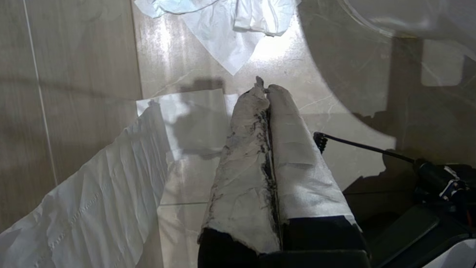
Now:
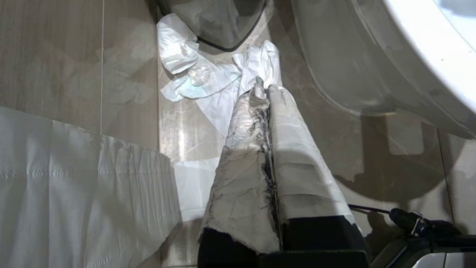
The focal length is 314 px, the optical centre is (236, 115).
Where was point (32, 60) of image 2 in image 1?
out of view
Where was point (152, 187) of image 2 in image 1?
[114, 202]
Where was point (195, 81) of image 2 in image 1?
out of view
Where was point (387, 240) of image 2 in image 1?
[400, 178]
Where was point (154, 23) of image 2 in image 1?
out of view
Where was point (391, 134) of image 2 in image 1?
[426, 60]
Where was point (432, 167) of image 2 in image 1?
[467, 101]
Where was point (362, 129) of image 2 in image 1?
[392, 54]
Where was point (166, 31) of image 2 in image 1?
out of view
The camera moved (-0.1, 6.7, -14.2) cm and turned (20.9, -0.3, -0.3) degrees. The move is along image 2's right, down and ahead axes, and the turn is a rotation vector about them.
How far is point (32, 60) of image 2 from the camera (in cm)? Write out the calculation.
Match in image 1: out of view, so can't triangulate
Depth by eye ≈ 28.9 cm
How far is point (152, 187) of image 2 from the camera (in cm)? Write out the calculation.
Match in image 1: (114, 202)
Lens distortion: small
With the camera's turn undone = (114, 202) rotated by (-20.9, 0.3, 0.3) degrees = (91, 345)
Parallax in y = 345 - 187 = 158 px
Pixels from centre = 345 - 115 = 230 px
Depth = (focal length · move down - pixels from centre · move ahead) / parallax = (314 · 6.7 - 230 · (-14.2)) / 158 = (2103.8 - (-3266)) / 158 = 5369.8 / 158 = 34.0 cm
